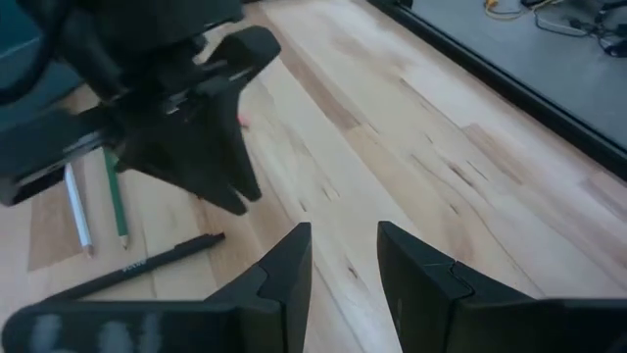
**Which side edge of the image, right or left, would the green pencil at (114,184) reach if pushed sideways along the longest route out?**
right

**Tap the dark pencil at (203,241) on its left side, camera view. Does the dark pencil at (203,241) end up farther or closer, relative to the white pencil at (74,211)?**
farther

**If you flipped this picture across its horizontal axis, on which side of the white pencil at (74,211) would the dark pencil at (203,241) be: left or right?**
right

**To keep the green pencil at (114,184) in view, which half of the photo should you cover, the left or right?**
right

